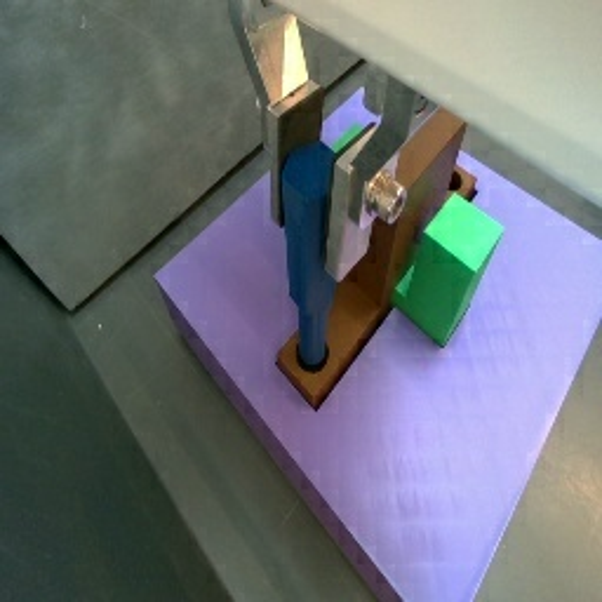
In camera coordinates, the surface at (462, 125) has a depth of 7 in.
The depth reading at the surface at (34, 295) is 11 in.
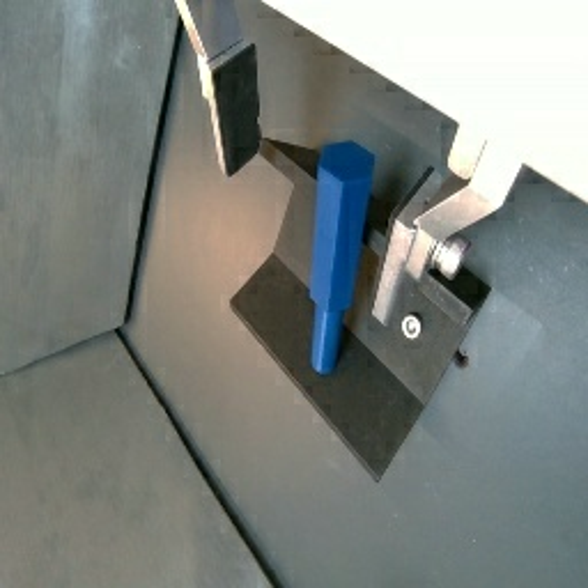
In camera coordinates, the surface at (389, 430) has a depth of 7 in.
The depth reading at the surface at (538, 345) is 7 in.
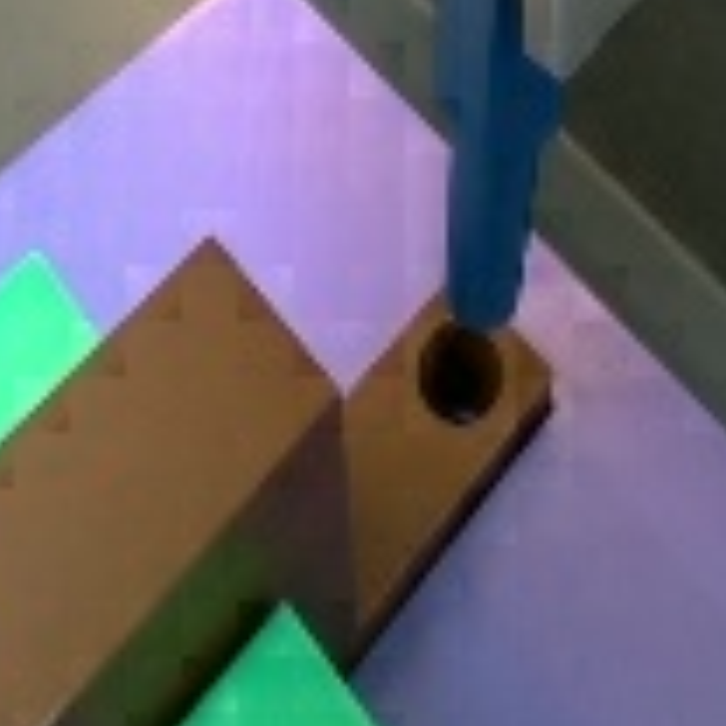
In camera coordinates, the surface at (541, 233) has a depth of 13 in.
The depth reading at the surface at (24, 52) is 14 in.
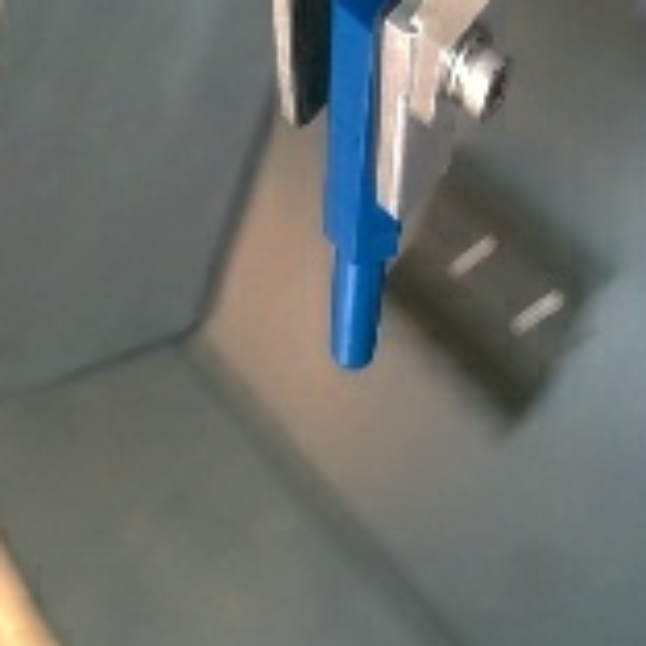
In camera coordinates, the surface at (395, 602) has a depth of 20 in.
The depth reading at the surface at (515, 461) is 17 in.
